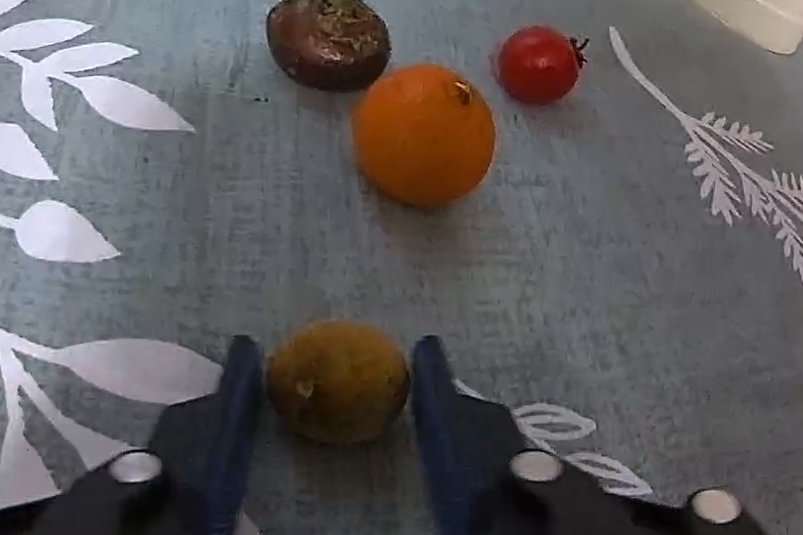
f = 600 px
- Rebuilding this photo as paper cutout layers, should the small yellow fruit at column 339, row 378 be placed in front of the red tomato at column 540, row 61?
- Yes
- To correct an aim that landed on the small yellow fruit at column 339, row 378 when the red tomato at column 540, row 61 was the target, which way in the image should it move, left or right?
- Right
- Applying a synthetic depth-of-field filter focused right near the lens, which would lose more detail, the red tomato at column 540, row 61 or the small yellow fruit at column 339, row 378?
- The red tomato
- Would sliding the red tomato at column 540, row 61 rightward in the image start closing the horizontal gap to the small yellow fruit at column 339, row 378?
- No
